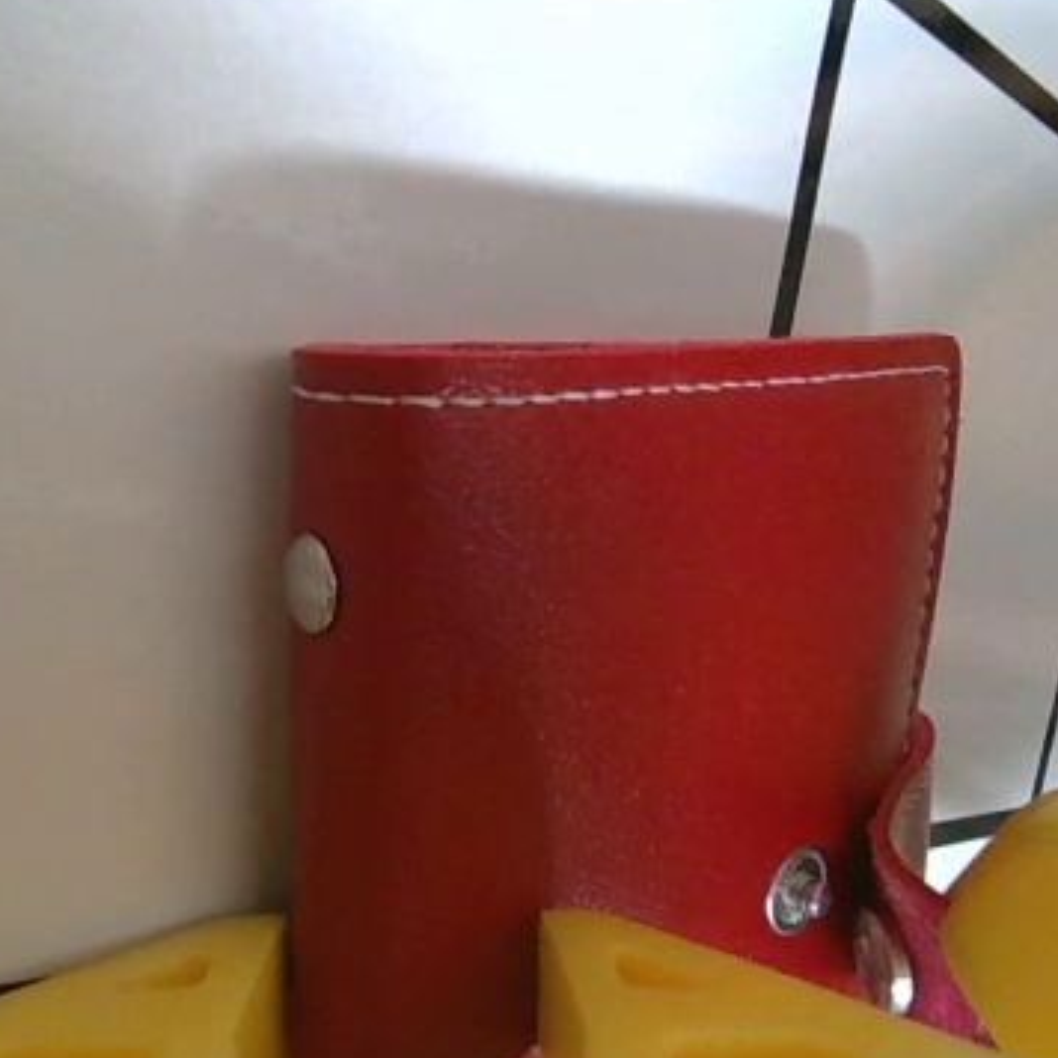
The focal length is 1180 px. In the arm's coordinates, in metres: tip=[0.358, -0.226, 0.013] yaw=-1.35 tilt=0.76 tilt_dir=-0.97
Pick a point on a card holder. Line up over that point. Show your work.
Card holder: at (625, 613)
Where the gripper would land: (413, 960)
Gap right in the picture ≈ 0.013 m
Gap up in the picture ≈ 0.028 m
Picture right, in the arm's axes = (cos(yaw), sin(yaw)) = (cos(-1.35), sin(-1.35)) = (0.219, -0.976)
Picture up, in the arm's axes = (-sin(yaw), cos(yaw)) = (0.976, 0.219)
Move = gap right * picture right + gap up * picture up = 0.013 * (0.219, -0.976) + 0.028 * (0.976, 0.219) = (0.030, -0.007) m
Goal = tip + move = (0.358, -0.226) + (0.030, -0.007) = (0.388, -0.233) m
Length of the move = sqrt(0.030^2 + (-0.007)^2) = 0.031 m
Lined up before the move (within 0.02 m)? 0.031 >= 0.02, so no
